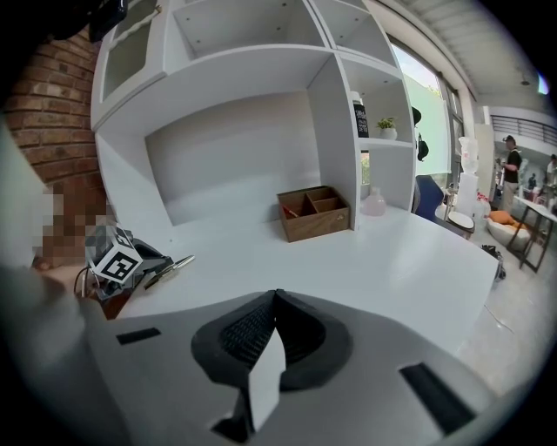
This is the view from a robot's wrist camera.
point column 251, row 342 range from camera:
0.070 m
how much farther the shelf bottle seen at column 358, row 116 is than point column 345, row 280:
0.053 m
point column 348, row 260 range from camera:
0.261 m
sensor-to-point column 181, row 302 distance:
0.224 m
